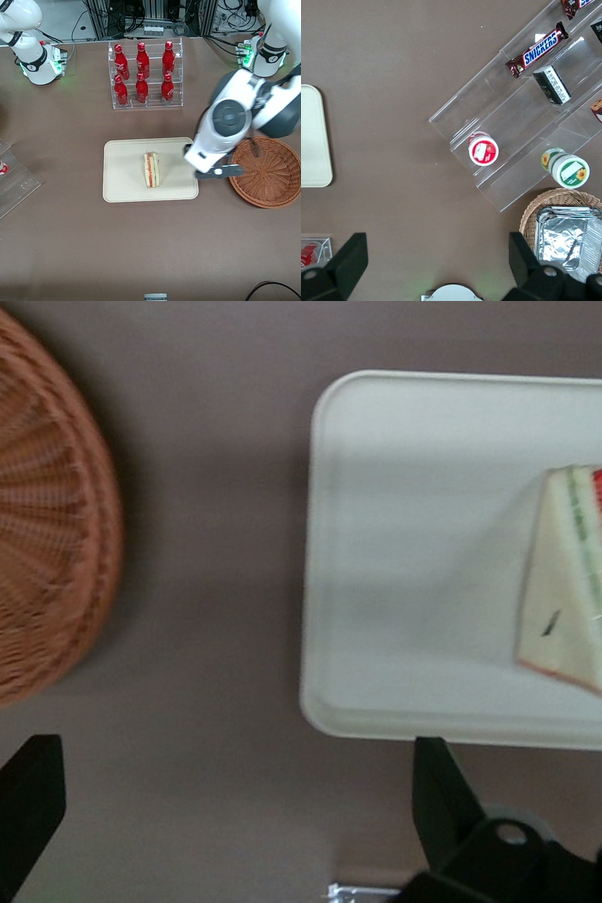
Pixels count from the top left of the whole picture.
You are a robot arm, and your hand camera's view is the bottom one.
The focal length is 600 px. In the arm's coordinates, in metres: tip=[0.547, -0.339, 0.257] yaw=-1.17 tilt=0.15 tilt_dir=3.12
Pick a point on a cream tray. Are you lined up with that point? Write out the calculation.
Cream tray: at (406, 560)
Going straight down, the gripper lands at: (290, 519)
Gap right in the image ≈ 0.080 m
Gap up in the image ≈ -0.029 m
Image right, in the arm's axes = (cos(yaw), sin(yaw)) = (cos(-1.17), sin(-1.17)) = (0.390, -0.921)
Image up, in the arm's axes = (-sin(yaw), cos(yaw)) = (0.921, 0.390)
Move = gap right * image right + gap up * image up = 0.080 * (0.390, -0.921) + (-0.029) * (0.921, 0.390) = (0.004, -0.085) m
New position = tip + move = (0.547, -0.339) + (0.004, -0.085) = (0.551, -0.424) m
Distance to move = sqrt(0.004^2 + (-0.085)^2) = 0.085 m
Lined up (within 0.02 m)? 0.085 >= 0.02, so no
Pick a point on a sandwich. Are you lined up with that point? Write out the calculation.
Sandwich: at (595, 581)
Going straight down, the gripper lands at: (290, 519)
Gap right in the image ≈ 0.181 m
Gap up in the image ≈ -0.022 m
Image right, in the arm's axes = (cos(yaw), sin(yaw)) = (cos(-1.17), sin(-1.17)) = (0.390, -0.921)
Image up, in the arm's axes = (-sin(yaw), cos(yaw)) = (0.921, 0.390)
Move = gap right * image right + gap up * image up = 0.181 * (0.390, -0.921) + (-0.022) * (0.921, 0.390) = (0.050, -0.175) m
New position = tip + move = (0.547, -0.339) + (0.050, -0.175) = (0.597, -0.514) m
Distance to move = sqrt(0.050^2 + (-0.175)^2) = 0.182 m
Lined up (within 0.02 m)? 0.182 >= 0.02, so no
